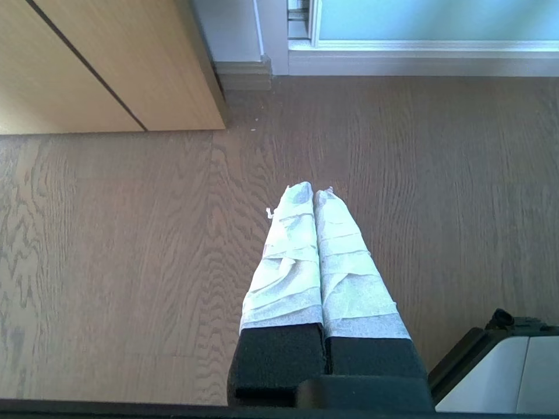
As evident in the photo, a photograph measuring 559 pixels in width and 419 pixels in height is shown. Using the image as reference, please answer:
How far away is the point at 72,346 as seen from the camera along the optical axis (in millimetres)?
667

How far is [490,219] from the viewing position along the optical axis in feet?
2.293

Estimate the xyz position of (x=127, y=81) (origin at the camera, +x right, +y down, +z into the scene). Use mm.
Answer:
(-229, -193, 569)

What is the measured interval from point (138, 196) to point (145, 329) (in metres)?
0.249

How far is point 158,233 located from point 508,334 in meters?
0.569

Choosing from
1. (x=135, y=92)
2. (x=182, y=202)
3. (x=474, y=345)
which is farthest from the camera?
(x=182, y=202)

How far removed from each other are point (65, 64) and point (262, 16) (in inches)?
11.96

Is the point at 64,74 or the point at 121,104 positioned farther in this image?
the point at 121,104

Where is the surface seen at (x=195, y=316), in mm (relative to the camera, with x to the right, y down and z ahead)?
(-151, 191, 672)

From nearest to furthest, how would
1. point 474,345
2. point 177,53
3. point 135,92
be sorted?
point 474,345 < point 177,53 < point 135,92

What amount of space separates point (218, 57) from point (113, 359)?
1.883 feet

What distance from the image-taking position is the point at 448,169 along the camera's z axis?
72.2 centimetres

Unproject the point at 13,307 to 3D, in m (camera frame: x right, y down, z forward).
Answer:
(-0.492, 0.182, 0.687)

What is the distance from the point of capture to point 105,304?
26.85 inches

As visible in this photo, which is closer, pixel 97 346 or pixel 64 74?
pixel 64 74

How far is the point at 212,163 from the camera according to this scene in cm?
73.6

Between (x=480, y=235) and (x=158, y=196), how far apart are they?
1.980 feet

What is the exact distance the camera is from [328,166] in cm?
72.9

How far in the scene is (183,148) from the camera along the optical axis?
29.31 inches

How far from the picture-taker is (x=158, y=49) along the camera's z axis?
49.5 centimetres

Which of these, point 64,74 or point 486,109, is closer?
point 64,74

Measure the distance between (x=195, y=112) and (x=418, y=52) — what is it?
427 millimetres

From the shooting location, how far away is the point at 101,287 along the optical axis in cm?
68.9
